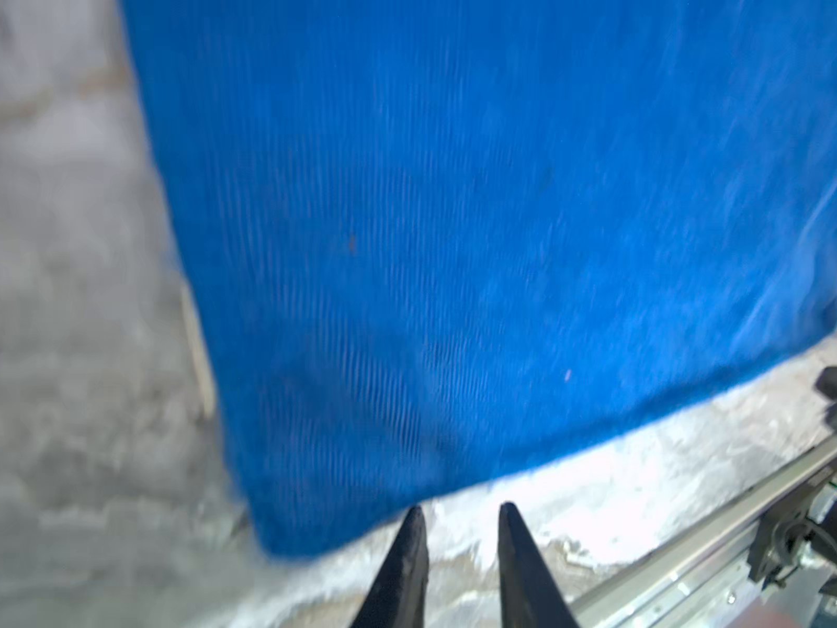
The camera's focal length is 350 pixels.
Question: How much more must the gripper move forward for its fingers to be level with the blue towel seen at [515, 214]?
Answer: 2.8 centimetres

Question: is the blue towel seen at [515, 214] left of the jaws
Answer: no

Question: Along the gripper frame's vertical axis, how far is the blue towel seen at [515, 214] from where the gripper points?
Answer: up 7.1 centimetres

